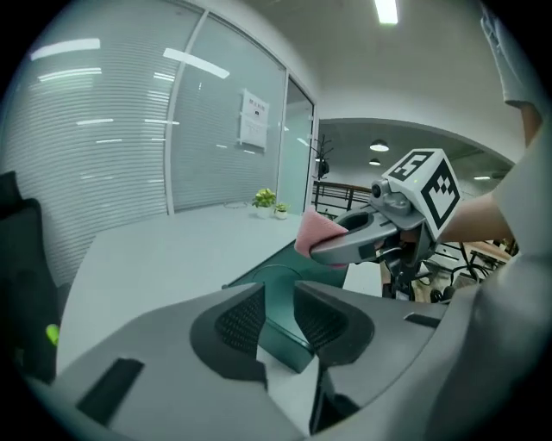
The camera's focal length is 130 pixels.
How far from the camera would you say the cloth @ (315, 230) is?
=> 14.9cm
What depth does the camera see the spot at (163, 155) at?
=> 54.5cm
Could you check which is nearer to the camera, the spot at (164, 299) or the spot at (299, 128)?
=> The spot at (164, 299)
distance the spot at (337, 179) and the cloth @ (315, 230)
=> 389.6cm
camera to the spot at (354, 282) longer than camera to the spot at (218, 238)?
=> No
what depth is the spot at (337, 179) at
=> 344.2cm
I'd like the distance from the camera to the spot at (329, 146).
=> 328.8cm
